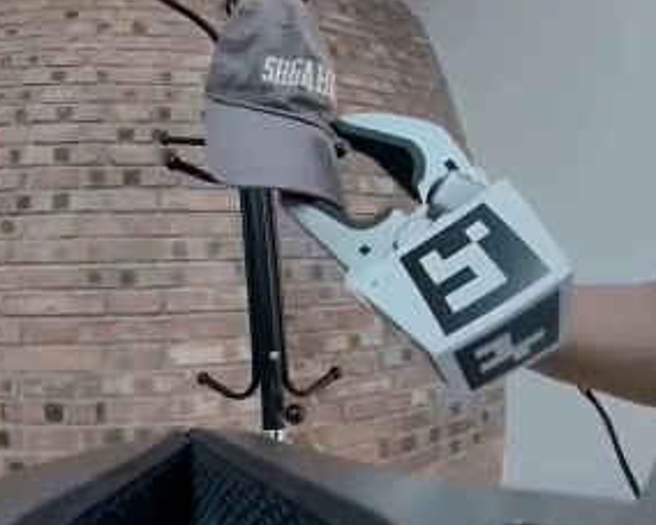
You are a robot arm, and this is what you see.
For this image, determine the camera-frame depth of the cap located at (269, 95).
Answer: 27.8 cm from the camera.
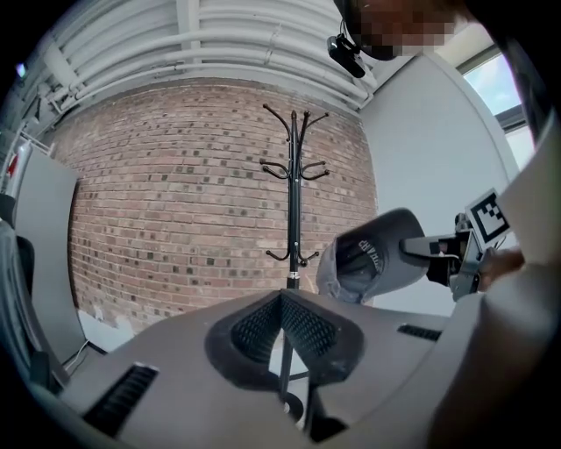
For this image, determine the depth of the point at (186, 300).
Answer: 62.3 cm from the camera.
